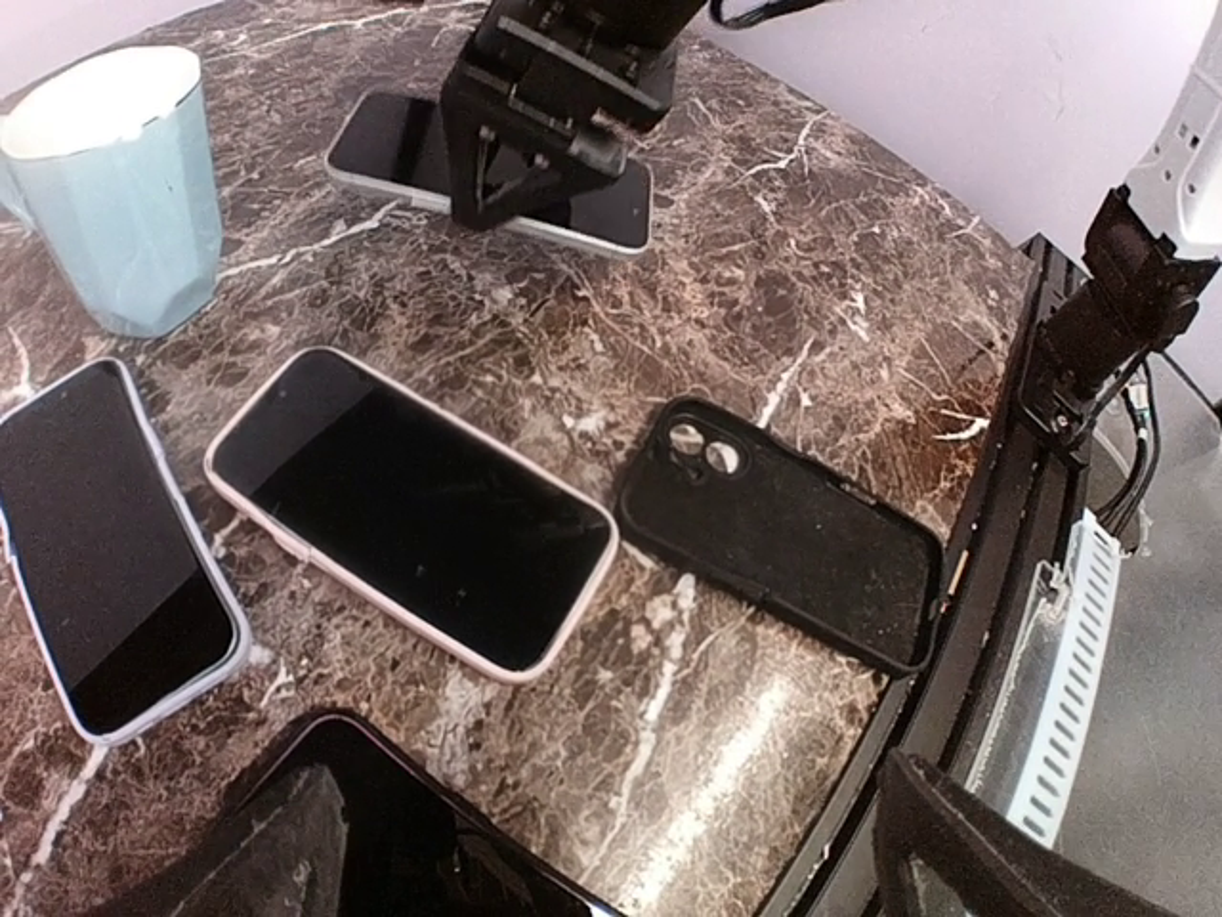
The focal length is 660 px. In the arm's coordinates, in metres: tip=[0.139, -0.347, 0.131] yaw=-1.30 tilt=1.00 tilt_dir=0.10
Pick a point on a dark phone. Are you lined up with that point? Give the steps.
Dark phone: pixel (134, 619)
Spot straight below the gripper: (515, 820)
Offset right in the picture ≈ -0.137 m
Offset up in the picture ≈ 0.049 m
Picture right, in the arm's axes = (cos(yaw), sin(yaw)) = (cos(-1.30), sin(-1.30)) = (0.267, -0.964)
Picture up, in the arm's axes = (-sin(yaw), cos(yaw)) = (0.964, 0.267)
Move = offset right × picture right + offset up × picture up = -0.137 × (0.267, -0.964) + 0.049 × (0.964, 0.267) = (0.011, 0.145) m
New position = tip + move = (0.139, -0.347) + (0.011, 0.145) = (0.150, -0.202) m
Length of the move = √(0.011² + 0.145²) = 0.145 m
Lined up (within 0.02 m)? 0.145 ≥ 0.02, so no
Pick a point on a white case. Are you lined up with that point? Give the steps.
White case: pixel (287, 539)
Spot straight below the gripper: (515, 820)
Offset right in the picture ≈ -0.087 m
Offset up in the picture ≈ 0.087 m
Picture right, in the arm's axes = (cos(yaw), sin(yaw)) = (cos(-1.30), sin(-1.30)) = (0.267, -0.964)
Picture up, in the arm's axes = (-sin(yaw), cos(yaw)) = (0.964, 0.267)
Move = offset right × picture right + offset up × picture up = -0.087 × (0.267, -0.964) + 0.087 × (0.964, 0.267) = (0.061, 0.107) m
New position = tip + move = (0.139, -0.347) + (0.061, 0.107) = (0.200, -0.240) m
Length of the move = √(0.061² + 0.107²) = 0.123 m
Lined up (within 0.02 m)? 0.123 ≥ 0.02, so no
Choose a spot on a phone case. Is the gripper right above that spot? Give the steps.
Phone case: pixel (760, 520)
Spot straight below the gripper: (515, 820)
Offset right in the picture ≈ 0.097 m
Offset up in the picture ≈ 0.118 m
Picture right, in the arm's axes = (cos(yaw), sin(yaw)) = (cos(-1.30), sin(-1.30)) = (0.267, -0.964)
Picture up, in the arm's axes = (-sin(yaw), cos(yaw)) = (0.964, 0.267)
Move = offset right × picture right + offset up × picture up = 0.097 × (0.267, -0.964) + 0.118 × (0.964, 0.267) = (0.140, -0.062) m
New position = tip + move = (0.139, -0.347) + (0.140, -0.062) = (0.279, -0.409) m
Length of the move = √(0.140² + (-0.062)²) = 0.153 m
Lined up (within 0.02 m)? 0.153 ≥ 0.02, so no
